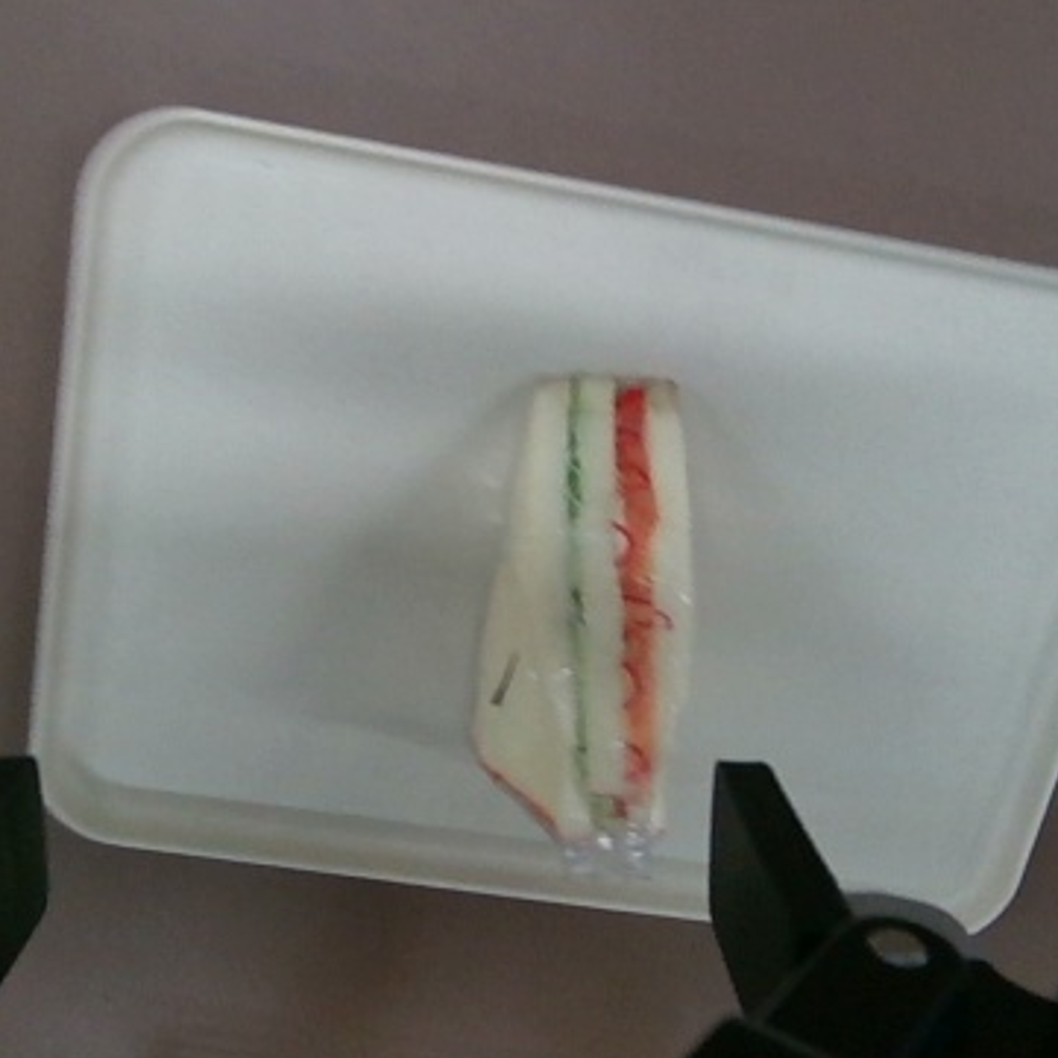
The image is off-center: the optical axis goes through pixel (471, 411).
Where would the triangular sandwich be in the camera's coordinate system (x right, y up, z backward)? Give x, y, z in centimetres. (3.8, -5.6, -34.8)
